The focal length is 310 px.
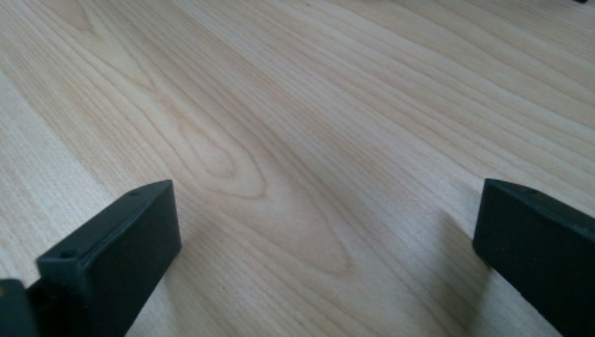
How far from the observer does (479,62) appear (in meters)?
0.178

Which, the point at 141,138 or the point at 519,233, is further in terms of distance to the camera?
the point at 141,138

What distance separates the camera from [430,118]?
0.513 feet

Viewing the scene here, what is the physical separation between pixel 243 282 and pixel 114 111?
0.109 m

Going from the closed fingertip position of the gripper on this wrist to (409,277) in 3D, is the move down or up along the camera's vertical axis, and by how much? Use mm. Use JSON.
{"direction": "down", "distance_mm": 36}

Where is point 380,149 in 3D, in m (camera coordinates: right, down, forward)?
(0.040, -0.009, 0.146)

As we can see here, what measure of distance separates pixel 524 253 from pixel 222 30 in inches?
7.21

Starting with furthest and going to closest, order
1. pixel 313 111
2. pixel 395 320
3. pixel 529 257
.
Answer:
pixel 313 111 > pixel 395 320 > pixel 529 257

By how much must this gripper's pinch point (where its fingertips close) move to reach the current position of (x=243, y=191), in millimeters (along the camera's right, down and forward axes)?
(-32, 4, 22)

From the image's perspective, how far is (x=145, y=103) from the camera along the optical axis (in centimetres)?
15.6

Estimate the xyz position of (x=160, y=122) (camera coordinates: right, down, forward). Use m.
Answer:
(-0.067, -0.022, 0.150)

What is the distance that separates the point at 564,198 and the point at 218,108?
16.9 centimetres

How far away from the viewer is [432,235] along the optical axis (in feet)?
0.416

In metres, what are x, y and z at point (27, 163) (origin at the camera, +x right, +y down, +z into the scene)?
(-0.123, -0.002, 0.138)

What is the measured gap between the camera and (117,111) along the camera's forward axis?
153mm

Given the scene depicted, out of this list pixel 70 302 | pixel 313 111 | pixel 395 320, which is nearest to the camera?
pixel 70 302

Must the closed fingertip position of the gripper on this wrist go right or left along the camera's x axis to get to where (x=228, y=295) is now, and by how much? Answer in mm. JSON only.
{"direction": "left", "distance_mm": 35}

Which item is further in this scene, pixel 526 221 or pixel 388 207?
pixel 388 207

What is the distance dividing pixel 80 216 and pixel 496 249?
0.153 meters

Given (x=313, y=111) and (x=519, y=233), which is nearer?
(x=519, y=233)

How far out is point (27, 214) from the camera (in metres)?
0.126

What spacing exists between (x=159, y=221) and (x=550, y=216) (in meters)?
0.095

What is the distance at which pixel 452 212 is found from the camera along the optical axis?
0.434 feet

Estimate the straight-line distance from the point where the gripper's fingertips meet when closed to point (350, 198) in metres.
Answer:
0.026

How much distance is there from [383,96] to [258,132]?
7.0 cm

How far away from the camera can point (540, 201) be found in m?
0.076

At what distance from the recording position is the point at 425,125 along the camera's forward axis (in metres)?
0.154
